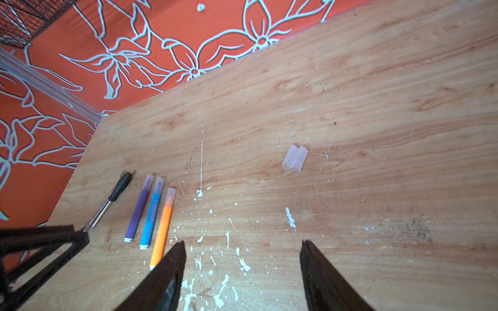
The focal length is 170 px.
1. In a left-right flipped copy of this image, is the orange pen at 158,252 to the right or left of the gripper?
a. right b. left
a
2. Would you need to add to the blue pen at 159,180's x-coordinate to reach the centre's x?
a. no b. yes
b
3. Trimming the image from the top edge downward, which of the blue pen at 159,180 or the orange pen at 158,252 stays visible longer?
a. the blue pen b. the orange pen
b
